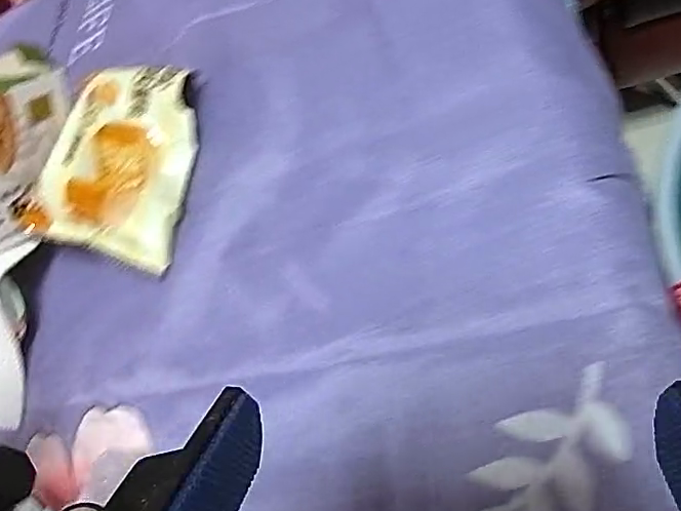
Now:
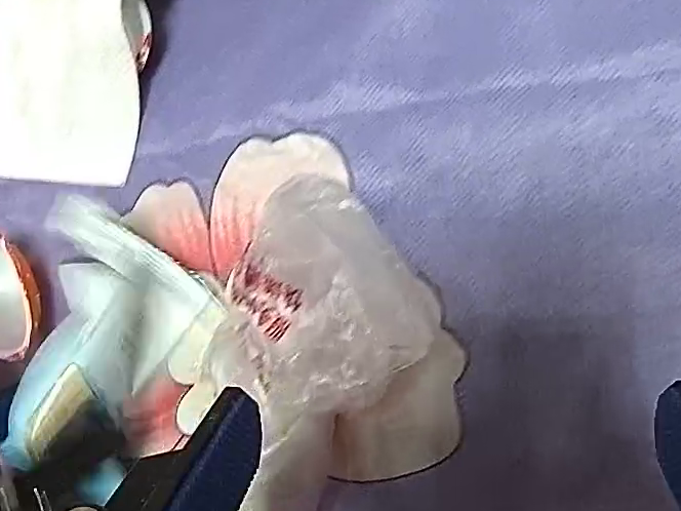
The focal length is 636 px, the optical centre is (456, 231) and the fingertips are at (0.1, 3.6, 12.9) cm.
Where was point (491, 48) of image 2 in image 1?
[240, 341]
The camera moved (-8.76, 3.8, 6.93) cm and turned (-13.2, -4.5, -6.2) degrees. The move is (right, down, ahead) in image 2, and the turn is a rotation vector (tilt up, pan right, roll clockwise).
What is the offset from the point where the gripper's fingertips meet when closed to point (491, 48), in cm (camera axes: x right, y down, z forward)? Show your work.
Match in image 1: (240, 341)
Lens distortion: too large to triangulate
Depth ≈ 20.3 cm
Right of the camera ≈ 1.2 cm
Down from the camera ≈ -6.0 cm
Offset = (right, down, depth) - fingertips = (1.2, -6.0, 20.3) - (0.1, 3.6, 12.9) = (1.1, -9.6, 7.4) cm
Between the fingers? no
